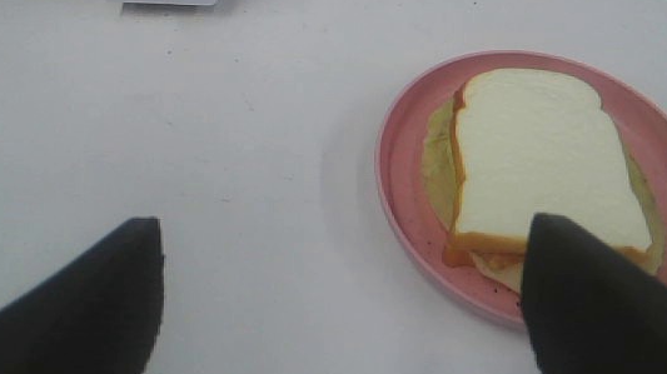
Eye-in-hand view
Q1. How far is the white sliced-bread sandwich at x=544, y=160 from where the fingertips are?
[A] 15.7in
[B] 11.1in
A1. [B] 11.1in

